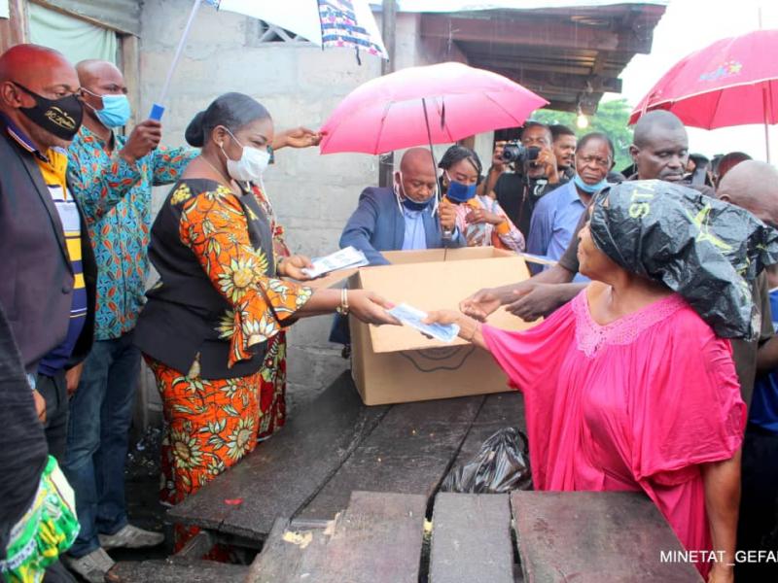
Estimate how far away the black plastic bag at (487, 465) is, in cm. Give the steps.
Edges: (441, 484), (531, 484)
Real size ≈ 31.6 cm
Size in the image = 531 - 441 = 90 px
Focal length ≈ 640 px
Distance = focal length × real size / size in the image = 640 × 31.6 / 90 = 224.7 cm
